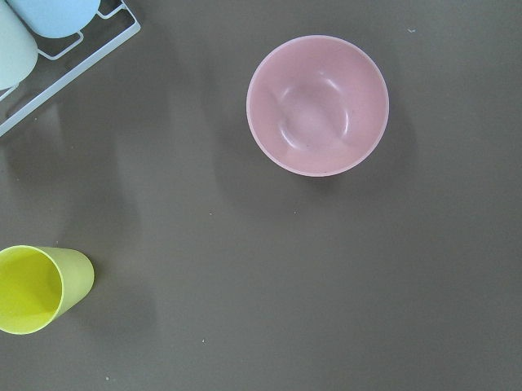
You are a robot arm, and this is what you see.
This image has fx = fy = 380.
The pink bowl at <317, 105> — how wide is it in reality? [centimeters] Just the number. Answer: 13.4
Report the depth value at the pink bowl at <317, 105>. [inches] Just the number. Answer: 16.1
